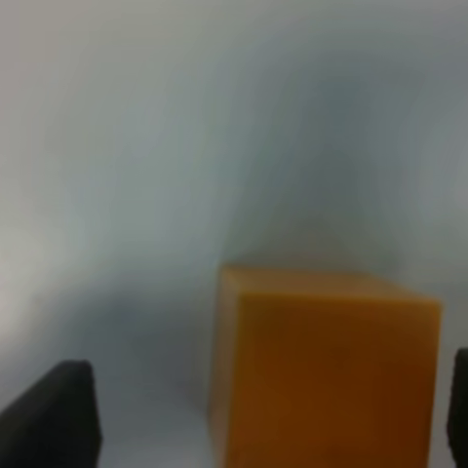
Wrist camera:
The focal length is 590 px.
Left or right: where is the orange cube at pixel <324, 370> relative to the jaws? Format: JSON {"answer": "right"}
